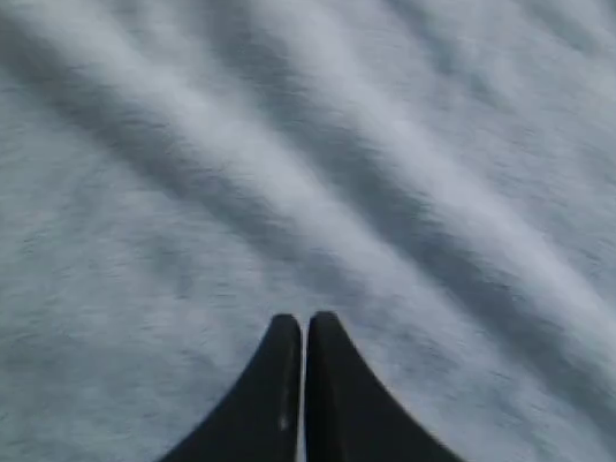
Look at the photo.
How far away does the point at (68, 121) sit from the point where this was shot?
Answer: I'd say 18.1 centimetres.
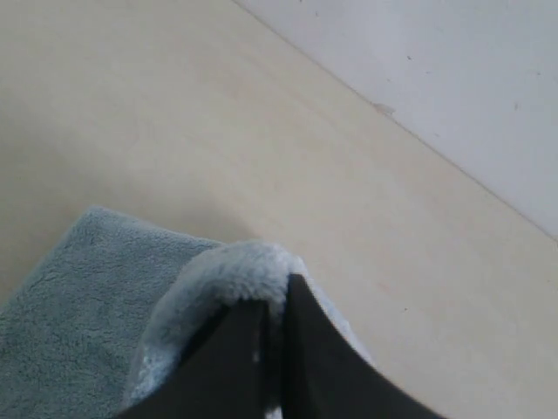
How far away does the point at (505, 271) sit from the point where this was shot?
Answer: I'd say 40.7 centimetres.
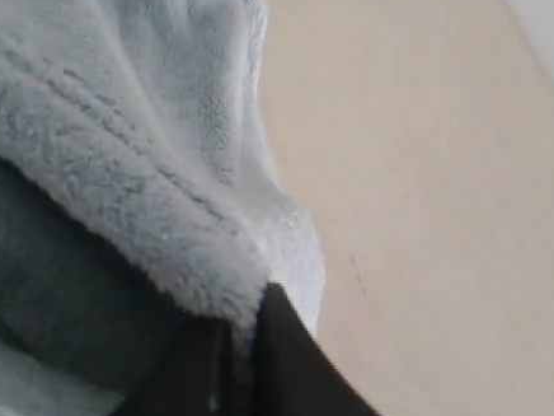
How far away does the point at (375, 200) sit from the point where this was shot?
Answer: I'd say 39.5 centimetres.
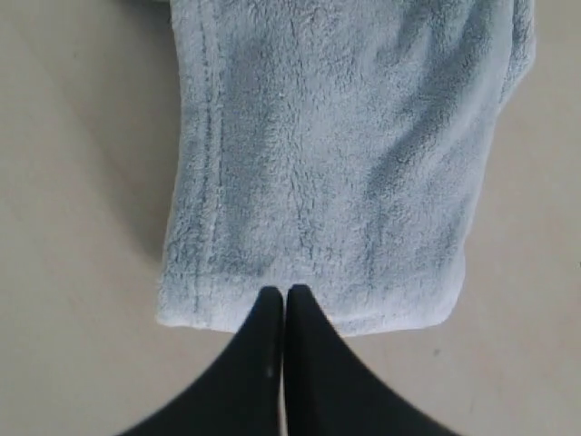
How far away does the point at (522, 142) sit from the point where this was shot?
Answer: I'd say 31.3 centimetres.
